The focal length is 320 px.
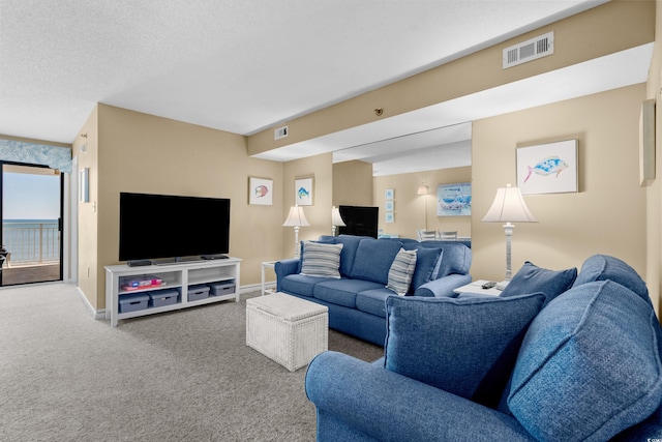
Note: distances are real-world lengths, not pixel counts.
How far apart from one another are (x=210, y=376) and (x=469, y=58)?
129 inches

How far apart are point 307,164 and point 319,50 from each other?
104 inches

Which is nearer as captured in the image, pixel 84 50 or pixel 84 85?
pixel 84 50

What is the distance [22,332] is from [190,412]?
107 inches

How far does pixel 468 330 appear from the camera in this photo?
95cm

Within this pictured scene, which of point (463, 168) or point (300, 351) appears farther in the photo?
point (463, 168)

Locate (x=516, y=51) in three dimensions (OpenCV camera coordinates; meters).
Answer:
(1.38, -1.26, 2.38)

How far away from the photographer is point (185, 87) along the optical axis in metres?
3.38

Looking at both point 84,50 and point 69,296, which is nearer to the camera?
point 84,50

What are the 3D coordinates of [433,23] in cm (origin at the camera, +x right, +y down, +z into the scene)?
(72, -139, 226)

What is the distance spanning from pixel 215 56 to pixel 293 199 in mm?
2939

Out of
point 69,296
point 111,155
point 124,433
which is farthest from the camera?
point 69,296

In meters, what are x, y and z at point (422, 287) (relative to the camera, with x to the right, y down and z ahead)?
(0.76, 0.55, 2.67)

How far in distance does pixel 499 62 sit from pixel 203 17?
2.21 m

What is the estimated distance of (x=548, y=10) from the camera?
2.11 metres

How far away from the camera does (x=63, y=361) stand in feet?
8.84

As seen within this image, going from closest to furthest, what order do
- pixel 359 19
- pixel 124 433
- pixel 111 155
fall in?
1. pixel 124 433
2. pixel 359 19
3. pixel 111 155

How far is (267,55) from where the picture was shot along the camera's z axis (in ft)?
8.94

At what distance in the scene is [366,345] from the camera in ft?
9.89

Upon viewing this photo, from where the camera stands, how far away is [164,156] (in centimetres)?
437

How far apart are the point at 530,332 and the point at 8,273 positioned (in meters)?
8.54

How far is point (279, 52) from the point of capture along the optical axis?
2674mm

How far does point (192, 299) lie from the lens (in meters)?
4.20
